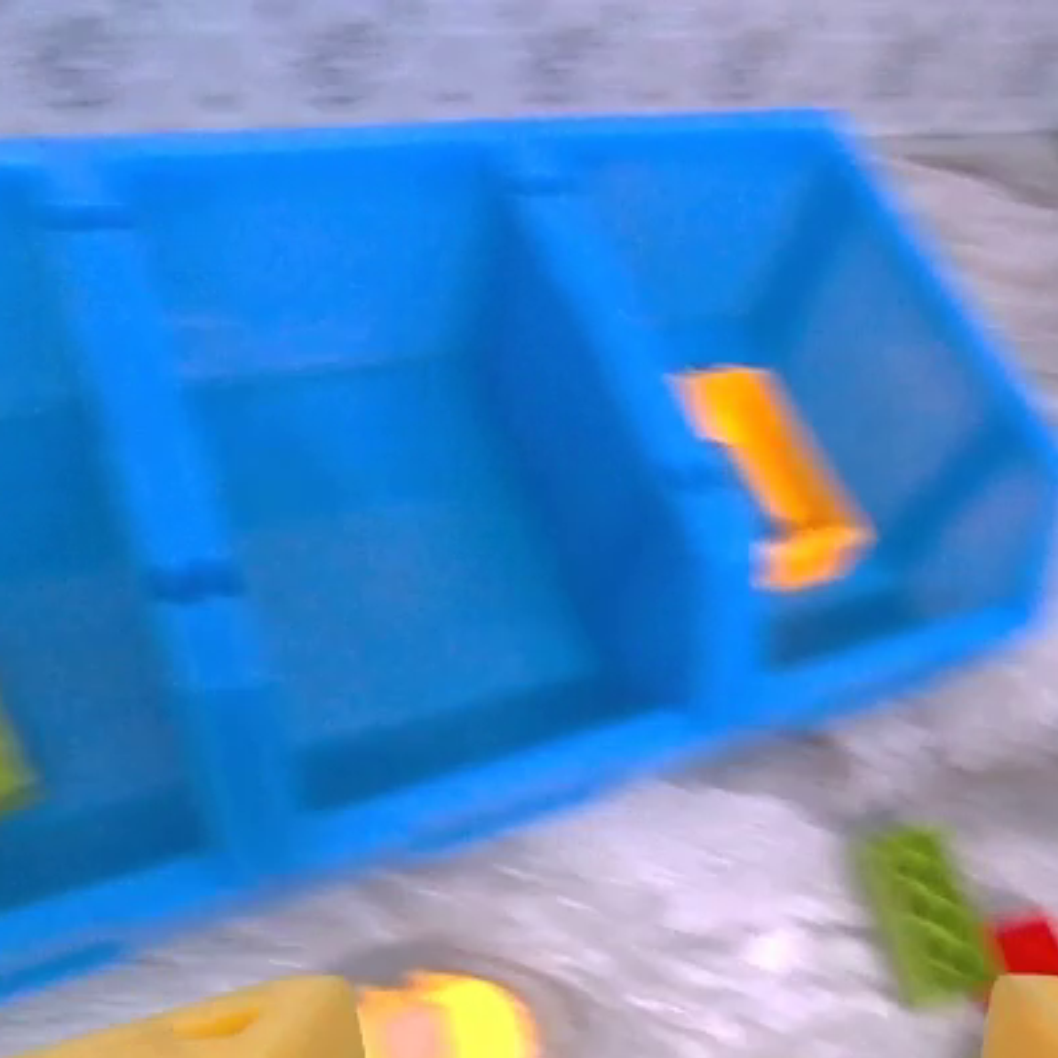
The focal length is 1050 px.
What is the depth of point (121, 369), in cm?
29.3
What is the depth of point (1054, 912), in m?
0.421
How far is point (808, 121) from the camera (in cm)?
44.4
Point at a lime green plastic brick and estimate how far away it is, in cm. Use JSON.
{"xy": [936, 939], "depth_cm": 38.1}
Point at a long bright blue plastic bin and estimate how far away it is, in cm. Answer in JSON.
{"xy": [318, 513], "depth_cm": 41.3}
